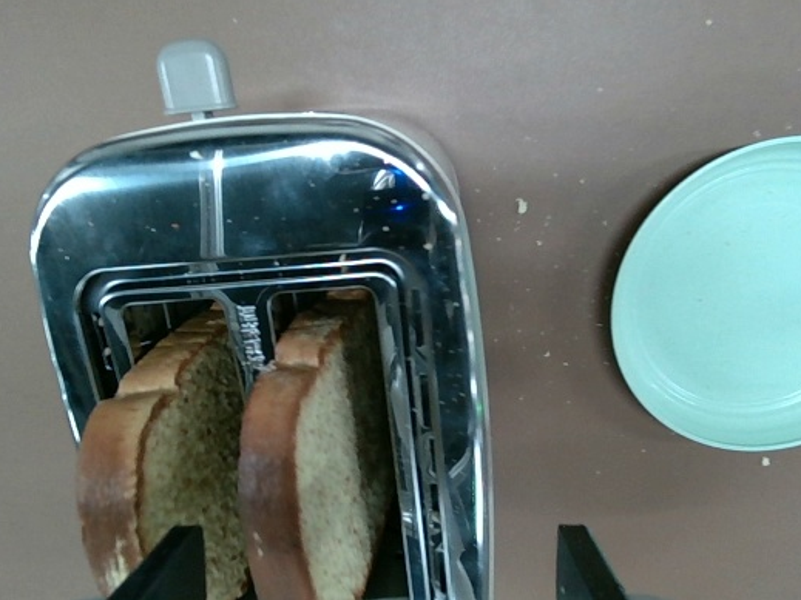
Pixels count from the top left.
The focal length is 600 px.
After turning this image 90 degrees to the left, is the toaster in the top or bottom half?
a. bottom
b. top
a
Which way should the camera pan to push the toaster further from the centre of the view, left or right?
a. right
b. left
a
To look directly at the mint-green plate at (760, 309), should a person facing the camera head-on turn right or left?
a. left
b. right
a
